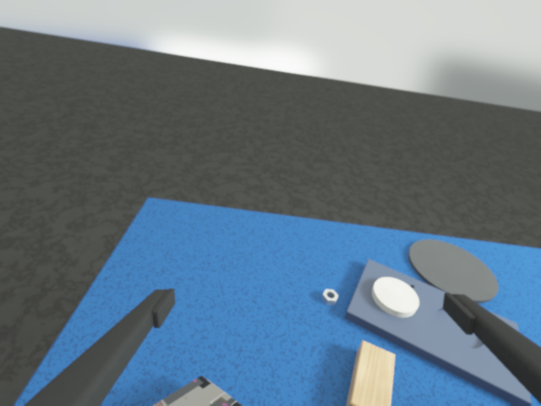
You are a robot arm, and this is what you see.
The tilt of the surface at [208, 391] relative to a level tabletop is 41°.
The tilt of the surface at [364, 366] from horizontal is 0°.
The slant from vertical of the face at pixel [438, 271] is 90°.
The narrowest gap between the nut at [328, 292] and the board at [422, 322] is 0.012 meters.
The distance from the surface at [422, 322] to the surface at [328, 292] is 0.085 meters.
